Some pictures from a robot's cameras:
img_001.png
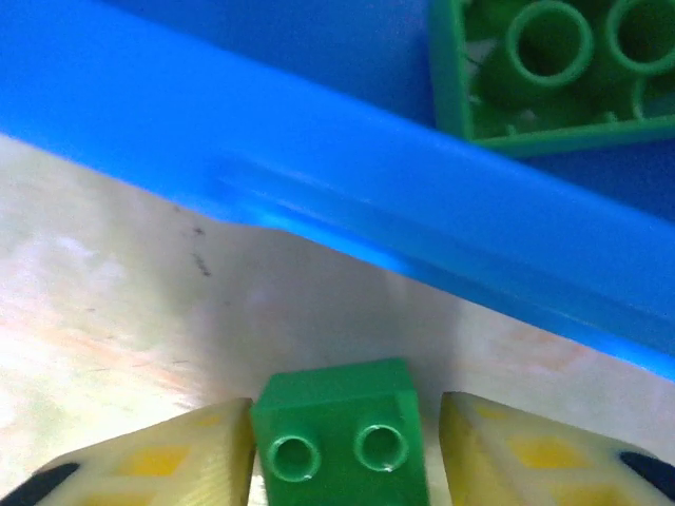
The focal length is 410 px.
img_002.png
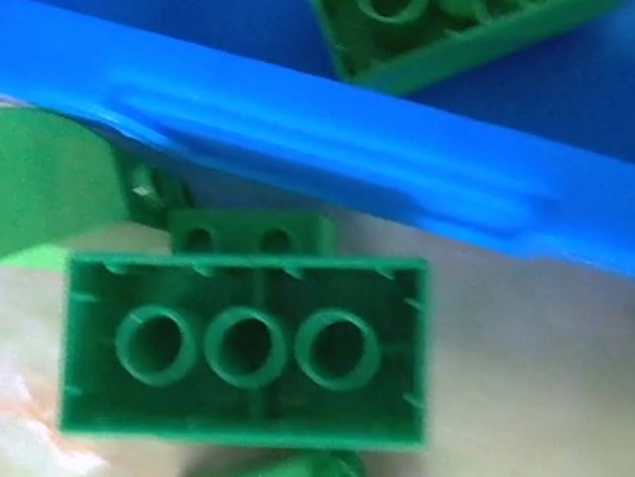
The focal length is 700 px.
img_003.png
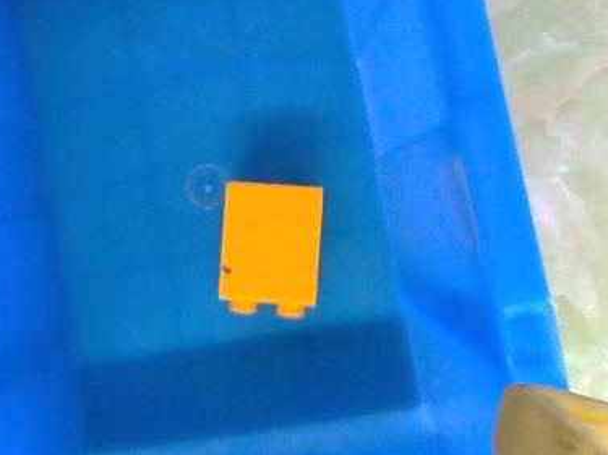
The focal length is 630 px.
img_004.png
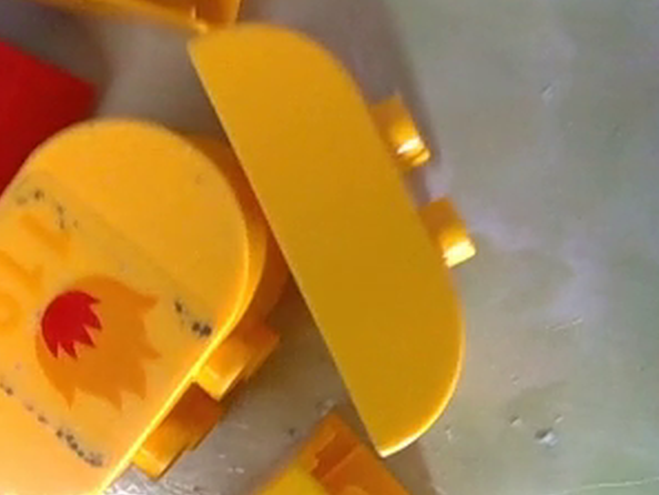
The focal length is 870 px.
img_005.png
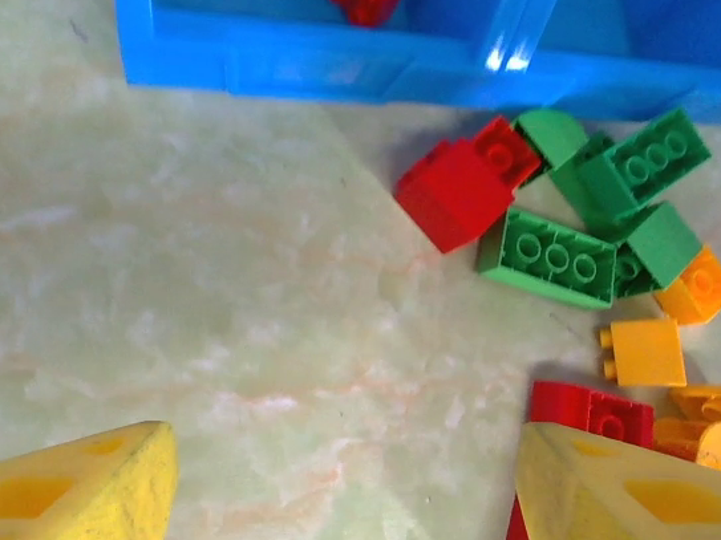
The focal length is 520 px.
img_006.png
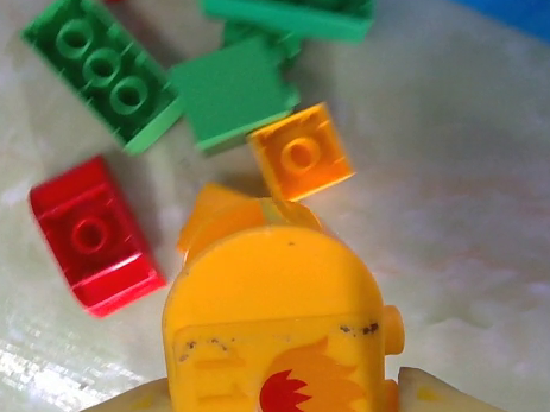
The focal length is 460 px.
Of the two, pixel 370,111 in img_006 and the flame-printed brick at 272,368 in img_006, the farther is pixel 370,111 in img_006.
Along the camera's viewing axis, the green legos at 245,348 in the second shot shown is 12.9 centimeters out.
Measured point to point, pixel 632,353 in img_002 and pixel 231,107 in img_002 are 10.2 centimeters apart.
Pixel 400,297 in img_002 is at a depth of 12.2 centimeters.
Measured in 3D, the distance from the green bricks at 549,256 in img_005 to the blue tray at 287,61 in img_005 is 15.6 centimeters.
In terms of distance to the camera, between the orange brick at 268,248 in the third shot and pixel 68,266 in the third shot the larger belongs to pixel 68,266 in the third shot.
